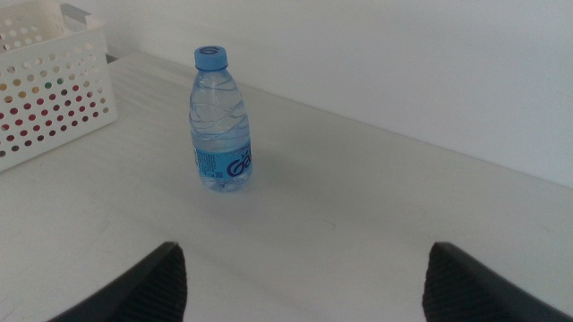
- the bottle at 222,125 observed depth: 420 mm
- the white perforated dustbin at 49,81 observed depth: 497 mm
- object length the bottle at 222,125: 166 mm
